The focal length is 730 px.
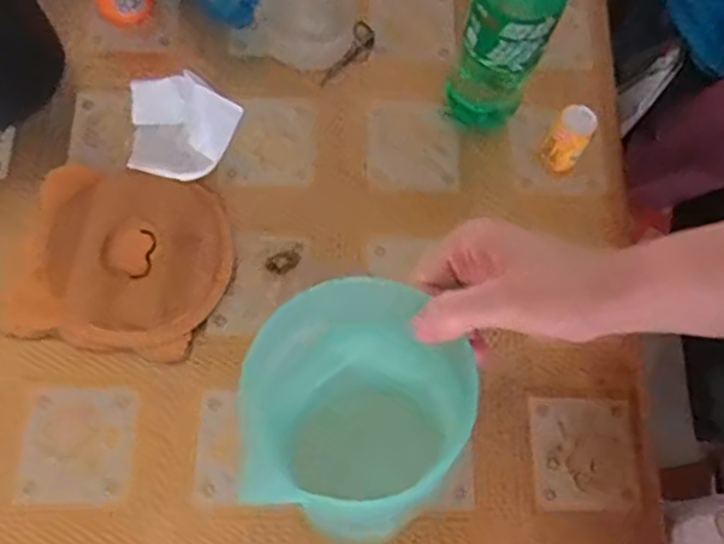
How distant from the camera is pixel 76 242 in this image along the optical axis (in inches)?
21.81

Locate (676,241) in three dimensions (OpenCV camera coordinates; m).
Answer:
(0.154, -0.015, 0.360)

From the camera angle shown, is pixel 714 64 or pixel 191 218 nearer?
pixel 191 218

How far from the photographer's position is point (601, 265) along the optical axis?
35.9 centimetres

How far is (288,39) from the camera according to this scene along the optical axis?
2.038 feet

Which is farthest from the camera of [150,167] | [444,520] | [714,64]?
[714,64]

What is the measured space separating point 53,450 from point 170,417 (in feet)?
0.273

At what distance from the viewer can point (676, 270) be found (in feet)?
1.148

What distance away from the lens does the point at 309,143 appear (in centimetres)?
60.7

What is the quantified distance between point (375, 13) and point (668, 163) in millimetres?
385

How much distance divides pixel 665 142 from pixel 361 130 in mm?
386

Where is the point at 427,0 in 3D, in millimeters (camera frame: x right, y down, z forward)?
(60, -247, 669)

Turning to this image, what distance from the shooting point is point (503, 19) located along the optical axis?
1.570 ft

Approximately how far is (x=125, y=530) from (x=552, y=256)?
342 mm

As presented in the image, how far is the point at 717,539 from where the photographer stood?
1.550 ft

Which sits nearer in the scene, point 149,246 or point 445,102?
point 149,246

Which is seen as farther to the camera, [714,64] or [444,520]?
[714,64]

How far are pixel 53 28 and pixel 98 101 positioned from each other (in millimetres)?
78

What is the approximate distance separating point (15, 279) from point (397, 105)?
1.098ft

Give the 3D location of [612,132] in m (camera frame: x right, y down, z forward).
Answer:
(0.221, -0.123, 0.648)

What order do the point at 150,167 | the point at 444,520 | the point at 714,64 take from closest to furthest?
the point at 444,520 → the point at 150,167 → the point at 714,64

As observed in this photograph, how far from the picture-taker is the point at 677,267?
35.1cm

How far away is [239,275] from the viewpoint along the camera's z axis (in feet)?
1.869
